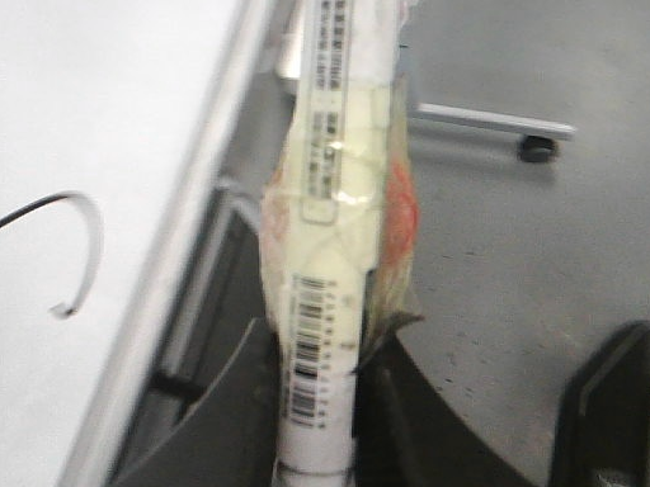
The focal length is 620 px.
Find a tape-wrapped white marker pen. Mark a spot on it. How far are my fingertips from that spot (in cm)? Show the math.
Where the fingertips would meet: pixel (319, 365), depth ~ 11.6 cm
Tape-wrapped white marker pen: pixel (325, 199), depth ~ 9.0 cm
Forward = object depth - fingertip depth = 9.0 - 11.6 = -2.6 cm
Right of the fingertips ~ 0.1 cm
Down from the fingertips ~ -3.1 cm
Straight-line distance = sqrt(forward**2 + right**2 + down**2) = sqrt((-2.6)**2 + 0.1**2 + (-3.1)**2) = 4.0 cm
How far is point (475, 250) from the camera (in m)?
1.11
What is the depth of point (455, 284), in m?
1.09
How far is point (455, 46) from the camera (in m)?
1.30
